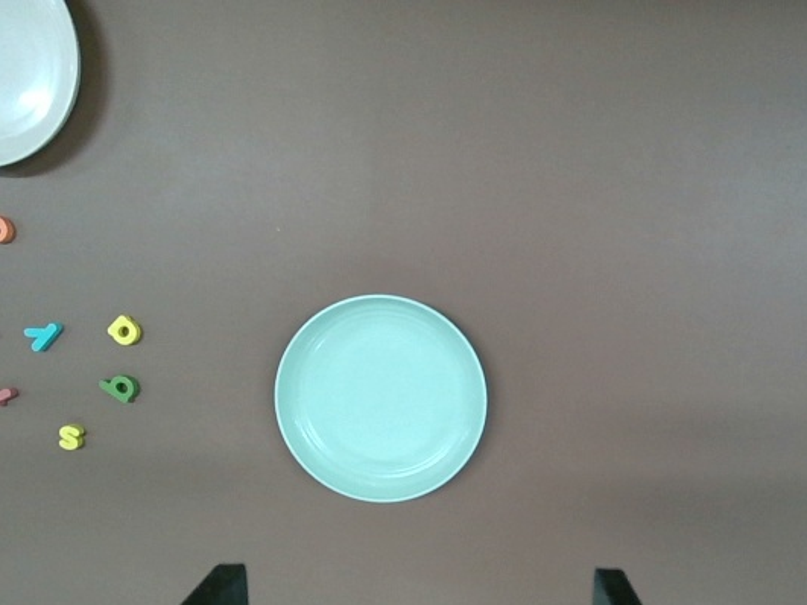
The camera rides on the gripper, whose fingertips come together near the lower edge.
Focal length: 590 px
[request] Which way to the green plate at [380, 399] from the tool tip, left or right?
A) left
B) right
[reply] A
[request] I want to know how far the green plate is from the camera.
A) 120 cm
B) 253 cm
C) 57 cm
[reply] C
